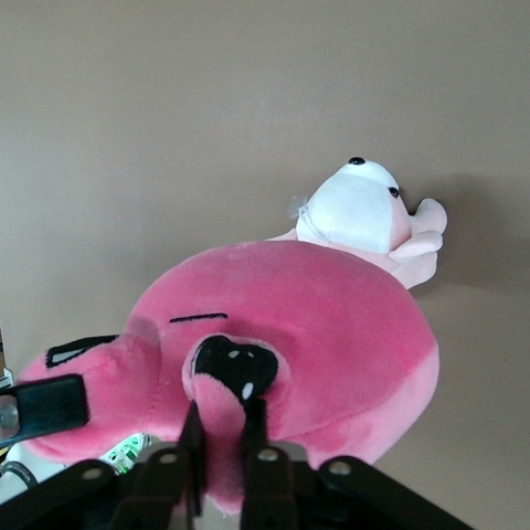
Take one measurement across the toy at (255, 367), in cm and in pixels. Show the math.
True span ≈ 18.1 cm
Endpoints: (32, 449), (418, 309)
Apparent span = √((418 − 32)² + (449 − 309)²) = 411 px
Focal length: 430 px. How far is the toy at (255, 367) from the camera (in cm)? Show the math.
Depth = focal length × true span / apparent span = 430 × 18.1 / 411 = 18.9 cm
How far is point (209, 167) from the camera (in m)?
0.672
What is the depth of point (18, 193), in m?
1.114
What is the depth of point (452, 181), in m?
0.459
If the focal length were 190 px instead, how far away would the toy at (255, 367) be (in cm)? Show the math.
Depth = focal length × true span / apparent span = 190 × 18.1 / 411 = 8.4 cm
